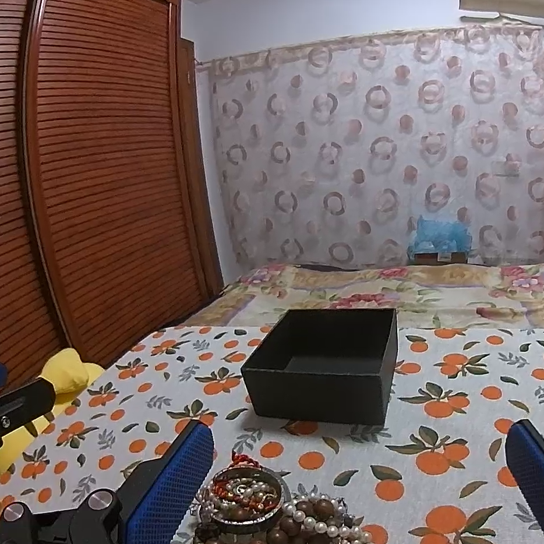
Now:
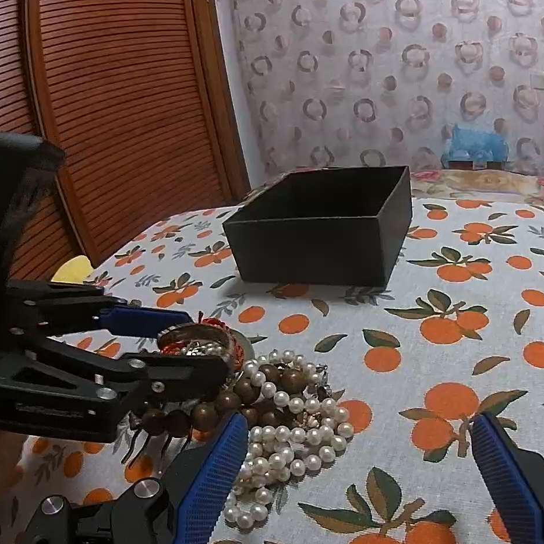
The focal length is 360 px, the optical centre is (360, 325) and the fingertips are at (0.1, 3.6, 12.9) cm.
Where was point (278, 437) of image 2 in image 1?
out of view
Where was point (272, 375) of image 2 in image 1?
[308, 510]
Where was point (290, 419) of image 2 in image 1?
[328, 542]
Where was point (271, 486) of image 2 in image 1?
out of view
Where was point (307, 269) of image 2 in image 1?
[317, 411]
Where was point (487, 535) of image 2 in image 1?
out of view
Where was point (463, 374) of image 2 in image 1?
[453, 498]
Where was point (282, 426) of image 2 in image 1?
out of view
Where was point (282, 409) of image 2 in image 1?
[322, 536]
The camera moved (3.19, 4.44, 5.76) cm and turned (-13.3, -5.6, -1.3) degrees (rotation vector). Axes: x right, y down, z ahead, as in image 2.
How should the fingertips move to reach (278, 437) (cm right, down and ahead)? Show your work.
In image 1: out of view, so can't triangulate
Estimated depth ≈ 15.9 cm
Right of the camera ≈ -3.8 cm
Down from the camera ≈ 5.2 cm
Offset = (right, down, depth) - fingertips = (-3.8, 5.2, 15.9) - (0.1, 3.6, 12.9) = (-3.9, 1.6, 3.0) cm
Between the fingers? no
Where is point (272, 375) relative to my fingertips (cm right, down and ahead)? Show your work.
In image 1: (308, 510)
Lens distortion: significant, but it mostly cancels in the depth
With the camera's turn undone = (308, 510) rotated by (13.3, 5.6, 1.3) degrees = (344, 412)
Parallax in x = 344 - 272 = 72 px
Pixels from centre = 344 - 360 = -16 px
Depth = (focal length · move right - pixels from centre · move ahead) / parallax = (360 · 3.19 - (-16) · 5.76) / 72 = (1148.4 - (-92.16)) / 72 = 1240.56 / 72 = 17.2 cm
Right of the camera = (x - centre x) · depth / focal length = (272 - 360) · 17.2 / 360 = -4.2 cm
Down from the camera = (y - centre y) · depth / focal length = (375 - 325) · 17.2 / 360 = 2.4 cm
Offset = (right, down, depth) - fingertips = (-4.2, 2.4, 17.2) - (0.1, 3.6, 12.9) = (-4.3, -1.2, 4.3) cm
Between the fingers? no
